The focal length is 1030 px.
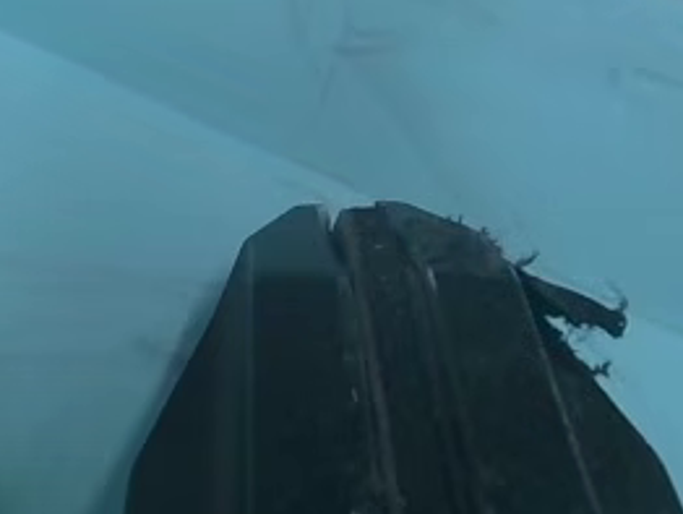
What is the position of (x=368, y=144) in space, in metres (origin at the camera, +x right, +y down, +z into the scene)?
(0.003, -0.012, 0.105)

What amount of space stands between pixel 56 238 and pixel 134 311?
0.01m

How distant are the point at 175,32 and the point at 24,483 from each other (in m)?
0.05

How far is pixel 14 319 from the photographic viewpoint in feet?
0.30

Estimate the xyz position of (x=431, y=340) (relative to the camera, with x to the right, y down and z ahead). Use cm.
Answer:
(0.6, 0.5, 6.9)

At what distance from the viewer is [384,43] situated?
10.7 centimetres

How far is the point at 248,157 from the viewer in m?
0.10

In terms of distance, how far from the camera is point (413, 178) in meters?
0.10

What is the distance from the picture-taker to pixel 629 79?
10.6 centimetres

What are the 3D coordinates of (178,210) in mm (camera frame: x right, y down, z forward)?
(-16, -5, 101)

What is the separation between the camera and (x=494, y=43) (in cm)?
10.8

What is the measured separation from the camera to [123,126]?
10.5 centimetres

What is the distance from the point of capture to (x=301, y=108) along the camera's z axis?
10.5 cm

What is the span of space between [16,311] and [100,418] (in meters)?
0.01

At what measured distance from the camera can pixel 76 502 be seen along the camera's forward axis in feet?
0.27
